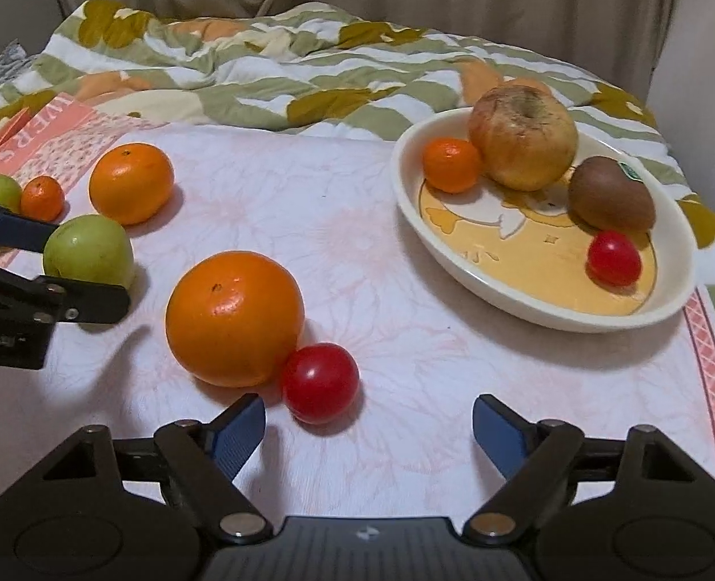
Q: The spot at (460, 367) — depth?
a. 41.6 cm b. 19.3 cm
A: b
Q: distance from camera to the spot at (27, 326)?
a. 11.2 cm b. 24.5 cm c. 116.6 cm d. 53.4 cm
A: a
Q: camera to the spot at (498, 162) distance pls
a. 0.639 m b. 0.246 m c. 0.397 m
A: b
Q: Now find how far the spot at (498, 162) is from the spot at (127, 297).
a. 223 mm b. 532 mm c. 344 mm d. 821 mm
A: a
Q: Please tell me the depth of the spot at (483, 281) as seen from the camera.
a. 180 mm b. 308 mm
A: a
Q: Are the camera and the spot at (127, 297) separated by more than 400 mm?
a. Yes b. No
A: b
